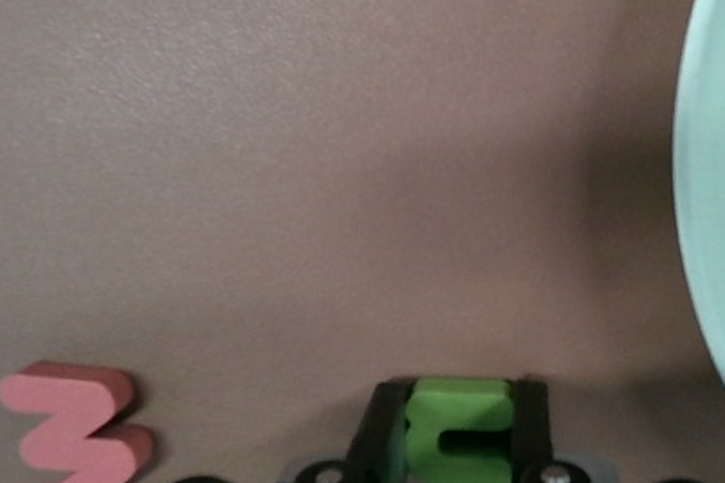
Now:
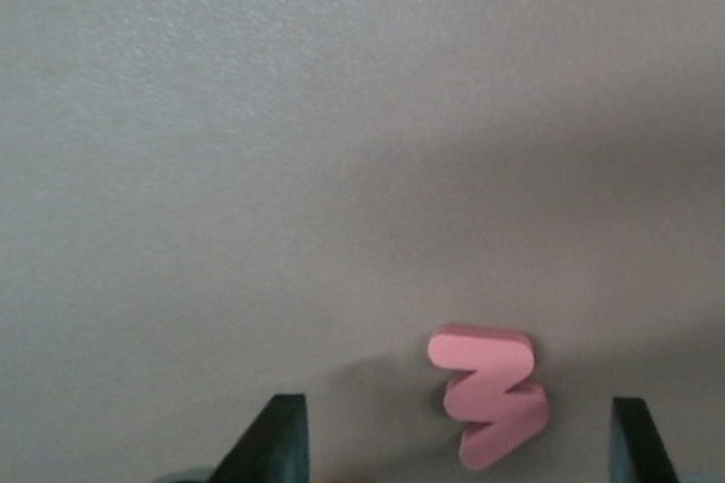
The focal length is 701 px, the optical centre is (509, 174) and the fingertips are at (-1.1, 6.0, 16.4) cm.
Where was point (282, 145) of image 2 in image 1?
out of view
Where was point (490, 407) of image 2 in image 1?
[71, 454]
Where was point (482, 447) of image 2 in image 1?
out of view
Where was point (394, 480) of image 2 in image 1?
out of view
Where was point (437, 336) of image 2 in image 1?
[12, 375]
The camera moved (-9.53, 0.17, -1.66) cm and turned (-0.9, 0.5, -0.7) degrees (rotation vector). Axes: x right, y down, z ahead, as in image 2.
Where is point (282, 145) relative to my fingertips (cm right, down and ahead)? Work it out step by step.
Same point in image 1: out of view, so can't triangulate
Depth by eye ≈ 17.2 cm
Right of the camera = (x − centre x) × depth ÷ focal length = (282 − 509) × 17.2 ÷ 701 = -5.6 cm
Down from the camera = (y − centre y) × depth ÷ focal length = (145 − 174) × 17.2 ÷ 701 = -0.7 cm
From the fingertips = (right, down, depth) − fingertips = (-5.6, -0.7, 17.2) − (-1.1, 6.0, 16.4) = (-4.5, -6.7, 0.8) cm
Would closing now pinch that exact spot? no
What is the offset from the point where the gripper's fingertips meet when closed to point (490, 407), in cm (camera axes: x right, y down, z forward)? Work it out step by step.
Same point in image 1: (71, 454)
Lens distortion: small
Without the rotation = (71, 454) rotated by (0.9, -0.5, 0.7) degrees = (62, 437)
Shift in x = 62 − 490 = -428 px
Pixels from centre = 62 − 509 = -447 px
Depth = (focal length × move right − pixels from centre × move ahead) ÷ shift = (701 × (-9.53) − (-447) × (-1.66)) ÷ (-428) = (-6680.53 − 742.02) ÷ (-428) = -7422.55 ÷ (-428) = 17.3 cm
Right of the camera = (x − centre x) × depth ÷ focal length = (490 − 509) × 17.3 ÷ 701 = -0.5 cm
Down from the camera = (y − centre y) × depth ÷ focal length = (407 − 174) × 17.3 ÷ 701 = 5.8 cm
From the fingertips = (right, down, depth) − fingertips = (-0.5, 5.8, 17.3) − (-1.1, 6.0, 16.4) = (0.6, -0.2, 0.9) cm
Would closing now pinch that exact spot? maybe
